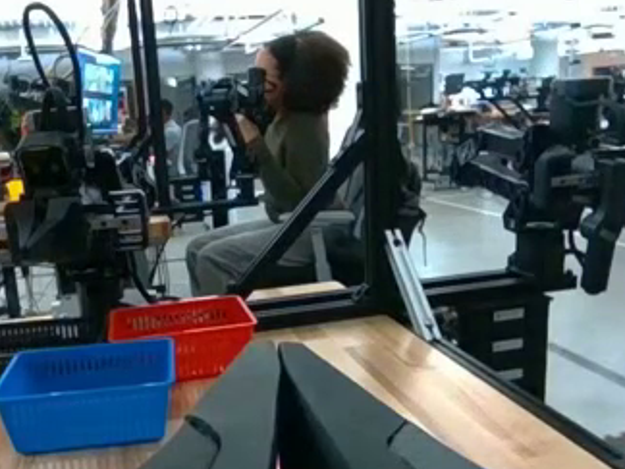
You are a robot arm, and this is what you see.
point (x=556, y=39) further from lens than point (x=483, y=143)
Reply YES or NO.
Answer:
YES
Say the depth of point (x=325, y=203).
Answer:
Around 0.807 m
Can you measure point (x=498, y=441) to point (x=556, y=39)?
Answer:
Around 4.895 m
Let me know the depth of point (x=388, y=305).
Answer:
Around 0.834 m
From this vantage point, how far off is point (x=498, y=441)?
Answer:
Around 0.518 m
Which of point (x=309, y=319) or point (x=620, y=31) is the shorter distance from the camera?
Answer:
Point (x=309, y=319)
